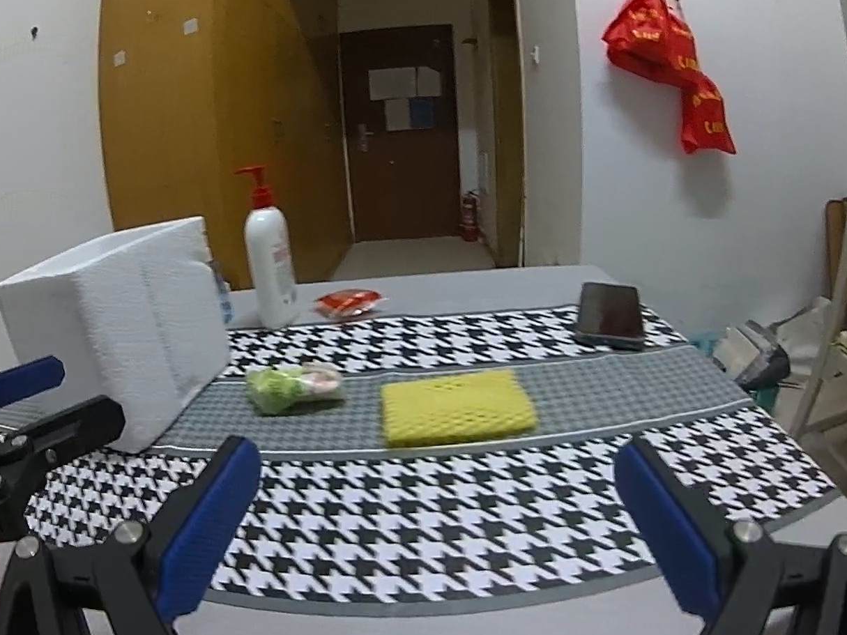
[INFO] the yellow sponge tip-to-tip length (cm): 11
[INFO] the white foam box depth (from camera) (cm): 27
